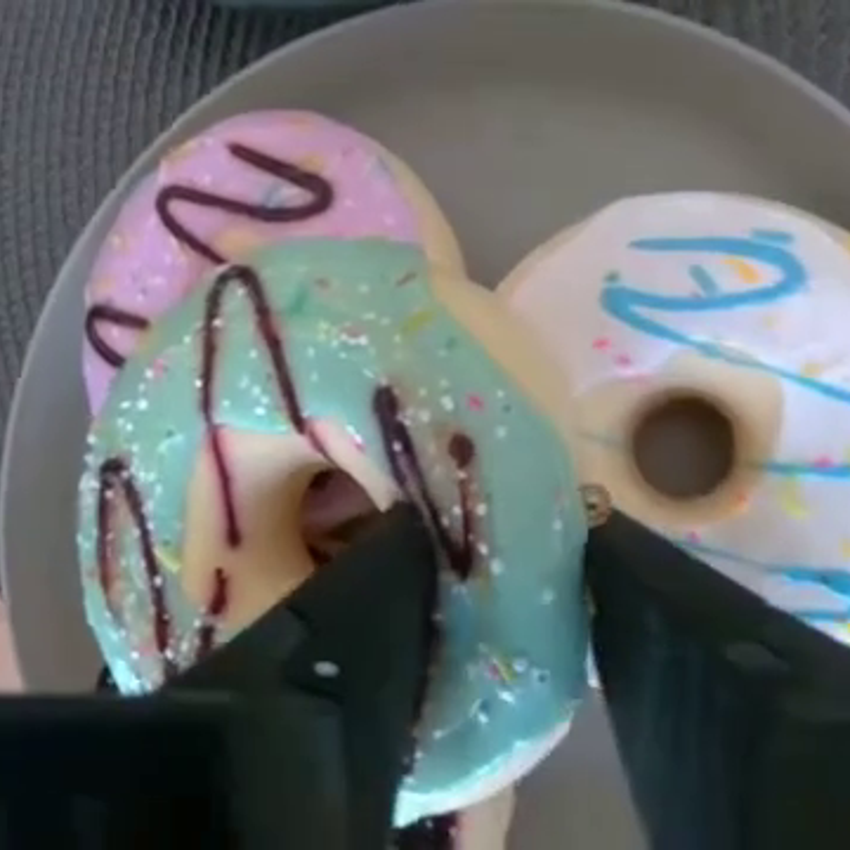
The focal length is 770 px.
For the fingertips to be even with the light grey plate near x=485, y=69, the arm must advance 6.8 centimeters.
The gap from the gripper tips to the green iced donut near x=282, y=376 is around 4.1 centimeters.
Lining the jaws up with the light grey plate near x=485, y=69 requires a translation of 0.1 centimeters to the left and 6.8 centimeters up.
